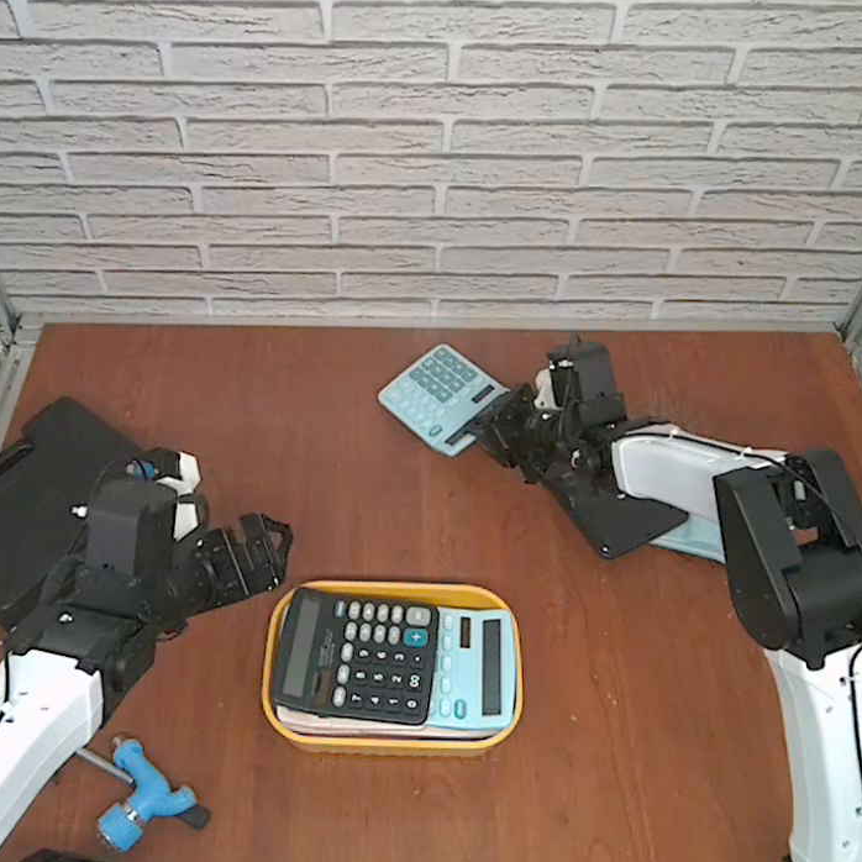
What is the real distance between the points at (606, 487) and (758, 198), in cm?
50.9
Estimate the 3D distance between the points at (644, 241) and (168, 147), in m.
0.613
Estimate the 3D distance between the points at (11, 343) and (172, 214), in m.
0.310
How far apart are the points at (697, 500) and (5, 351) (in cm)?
96.1
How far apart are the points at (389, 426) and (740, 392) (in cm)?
46.4
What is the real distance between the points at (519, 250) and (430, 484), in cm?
34.5
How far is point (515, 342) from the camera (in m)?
1.220
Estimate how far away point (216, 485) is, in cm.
106.5
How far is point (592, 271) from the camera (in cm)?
120.7
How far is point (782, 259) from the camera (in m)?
1.188
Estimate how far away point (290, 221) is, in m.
1.143
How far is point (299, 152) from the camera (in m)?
1.065
